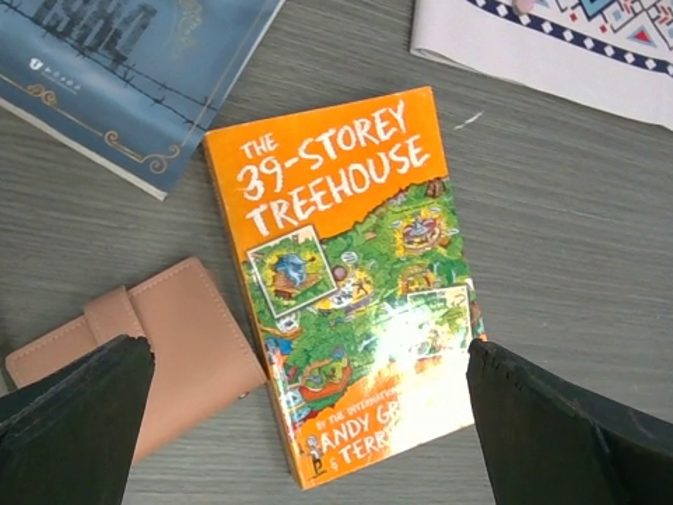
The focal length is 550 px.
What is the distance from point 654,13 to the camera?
41.1 centimetres

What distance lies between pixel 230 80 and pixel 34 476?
229 mm

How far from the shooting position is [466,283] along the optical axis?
1.068 feet

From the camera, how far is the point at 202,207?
0.296m

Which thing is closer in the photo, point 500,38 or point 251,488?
point 251,488

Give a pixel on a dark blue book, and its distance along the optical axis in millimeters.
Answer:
[111,38], 264 millimeters

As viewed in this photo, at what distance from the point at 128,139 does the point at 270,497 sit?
0.209 metres

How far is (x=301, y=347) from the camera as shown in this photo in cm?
29.2

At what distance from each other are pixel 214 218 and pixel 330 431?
132mm

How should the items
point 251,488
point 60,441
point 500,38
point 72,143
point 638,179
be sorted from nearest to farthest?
point 60,441, point 72,143, point 251,488, point 500,38, point 638,179

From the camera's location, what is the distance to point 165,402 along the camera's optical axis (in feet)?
0.888

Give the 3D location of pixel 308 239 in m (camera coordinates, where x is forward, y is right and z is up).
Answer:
(0.295, -0.015, 0.007)

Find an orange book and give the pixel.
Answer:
(347,276)

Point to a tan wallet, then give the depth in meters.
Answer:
[172, 360], 0.272 meters

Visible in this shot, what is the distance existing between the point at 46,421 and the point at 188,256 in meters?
0.209

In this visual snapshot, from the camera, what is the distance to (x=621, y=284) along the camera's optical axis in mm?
403

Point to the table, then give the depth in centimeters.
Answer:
(305, 500), 31.3 centimeters

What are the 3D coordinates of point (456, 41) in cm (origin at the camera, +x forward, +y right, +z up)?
(34.8, 7.4, 13.1)

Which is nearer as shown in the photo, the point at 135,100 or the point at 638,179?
the point at 135,100

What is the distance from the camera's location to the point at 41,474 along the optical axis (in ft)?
0.281

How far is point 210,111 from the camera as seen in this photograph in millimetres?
273
